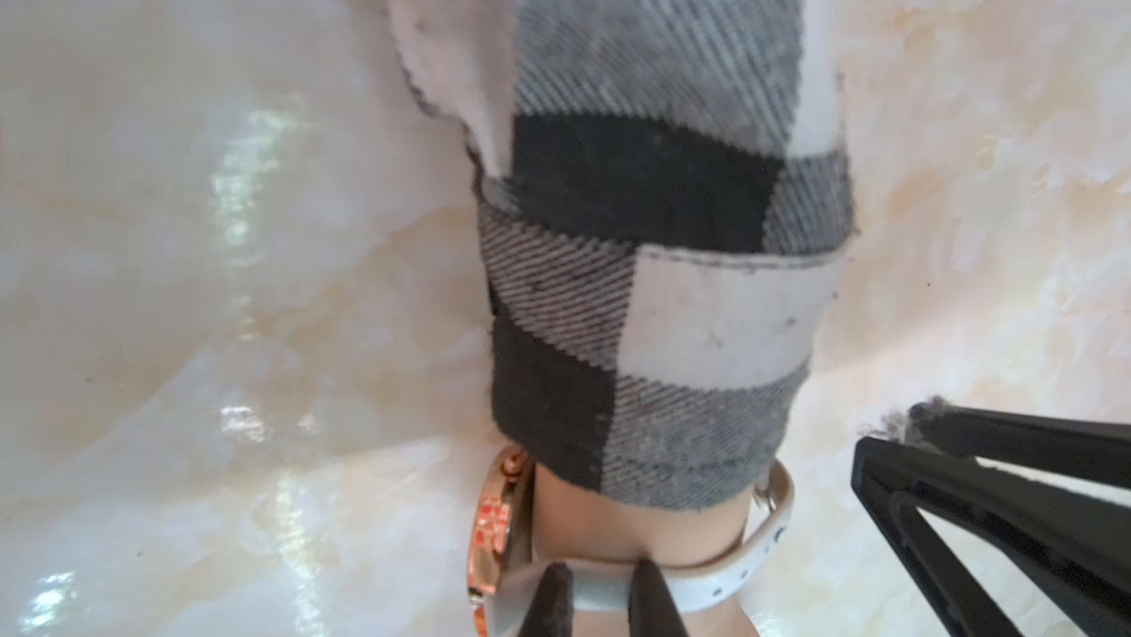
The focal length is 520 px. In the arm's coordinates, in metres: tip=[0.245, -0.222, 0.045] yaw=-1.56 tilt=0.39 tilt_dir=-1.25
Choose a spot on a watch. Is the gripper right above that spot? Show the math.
Watch: at (507, 569)
Spot straight below the gripper: (608, 588)
Error right in the picture ≈ -0.016 m
Error up in the picture ≈ -0.001 m
Picture right, in the arm's axes = (cos(yaw), sin(yaw)) = (cos(-1.56), sin(-1.56)) = (0.011, -1.000)
Picture up, in the arm's axes = (-sin(yaw), cos(yaw)) = (1.000, 0.011)
Move = error right × picture right + error up × picture up = -0.016 × (0.011, -1.000) + (-0.001) × (1.000, 0.011) = (-0.001, 0.016) m
New position = tip + move = (0.245, -0.222) + (-0.001, 0.016) = (0.244, -0.206) m
Distance to move = √((-0.001)² + 0.016²) = 0.016 m
Lined up (within 0.02 m)? 0.016 < 0.02, so yes
